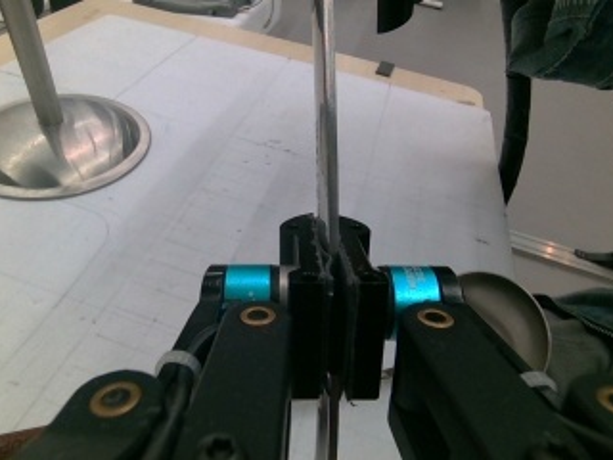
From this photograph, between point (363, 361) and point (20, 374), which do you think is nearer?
point (363, 361)

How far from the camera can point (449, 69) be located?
6.984 feet

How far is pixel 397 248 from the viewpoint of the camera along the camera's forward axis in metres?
0.310

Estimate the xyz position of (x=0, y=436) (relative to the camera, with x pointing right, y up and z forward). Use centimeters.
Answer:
(-12.9, -8.7, 16.6)

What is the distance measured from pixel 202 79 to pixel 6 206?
24.2 cm

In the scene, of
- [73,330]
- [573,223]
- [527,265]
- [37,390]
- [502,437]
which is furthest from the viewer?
[573,223]

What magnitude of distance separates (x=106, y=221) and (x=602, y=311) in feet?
1.349

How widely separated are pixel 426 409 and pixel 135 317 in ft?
0.656

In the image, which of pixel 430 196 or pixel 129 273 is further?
pixel 430 196

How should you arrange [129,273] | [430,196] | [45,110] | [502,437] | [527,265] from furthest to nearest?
[527,265] > [430,196] > [45,110] > [129,273] > [502,437]

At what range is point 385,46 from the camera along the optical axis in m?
2.231

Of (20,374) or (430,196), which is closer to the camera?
(20,374)

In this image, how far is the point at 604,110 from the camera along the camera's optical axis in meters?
2.203

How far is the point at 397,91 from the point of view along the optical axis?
498 millimetres

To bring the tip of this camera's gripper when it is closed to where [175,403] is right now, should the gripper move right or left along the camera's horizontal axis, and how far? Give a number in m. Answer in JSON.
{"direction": "left", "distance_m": 0.020}

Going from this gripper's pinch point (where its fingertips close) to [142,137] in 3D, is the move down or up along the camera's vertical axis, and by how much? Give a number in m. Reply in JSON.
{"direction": "up", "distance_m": 0.085}

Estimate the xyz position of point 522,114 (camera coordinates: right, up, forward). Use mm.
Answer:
(187, 101, 374)

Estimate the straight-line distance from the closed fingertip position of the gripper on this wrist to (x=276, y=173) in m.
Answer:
0.241

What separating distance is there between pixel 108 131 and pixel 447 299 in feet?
1.101

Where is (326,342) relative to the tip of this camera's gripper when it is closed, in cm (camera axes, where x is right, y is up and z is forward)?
(0.1, -1.6, -3.0)

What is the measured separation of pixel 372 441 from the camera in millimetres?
208

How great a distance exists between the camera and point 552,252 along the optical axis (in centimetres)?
137.5

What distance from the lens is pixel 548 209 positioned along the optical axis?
1.504m

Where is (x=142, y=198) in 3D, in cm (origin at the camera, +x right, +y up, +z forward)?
(-12.1, 2.3, 29.8)

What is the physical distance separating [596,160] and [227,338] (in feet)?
7.114

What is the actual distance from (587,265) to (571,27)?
1343mm

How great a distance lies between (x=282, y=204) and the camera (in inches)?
12.63
